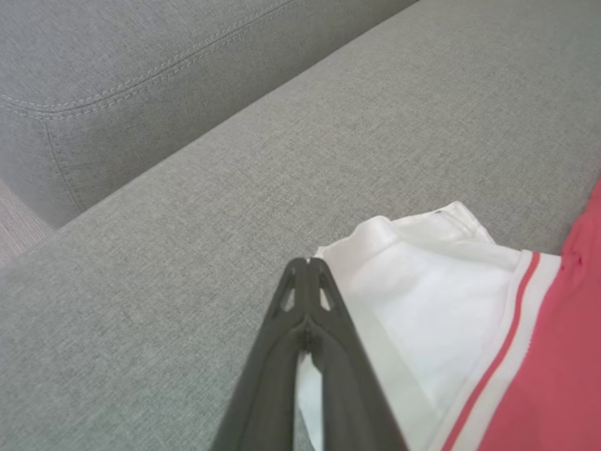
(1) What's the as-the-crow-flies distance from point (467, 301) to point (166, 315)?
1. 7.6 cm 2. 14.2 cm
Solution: 2. 14.2 cm
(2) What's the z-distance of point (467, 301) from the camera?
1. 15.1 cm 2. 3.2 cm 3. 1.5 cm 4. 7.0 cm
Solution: 1. 15.1 cm
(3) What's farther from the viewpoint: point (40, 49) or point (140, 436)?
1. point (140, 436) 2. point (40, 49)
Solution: 2. point (40, 49)
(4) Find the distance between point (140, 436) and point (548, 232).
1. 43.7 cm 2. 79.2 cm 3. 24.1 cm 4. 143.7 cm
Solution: 3. 24.1 cm
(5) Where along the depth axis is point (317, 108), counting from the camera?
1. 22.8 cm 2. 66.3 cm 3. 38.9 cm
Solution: 1. 22.8 cm
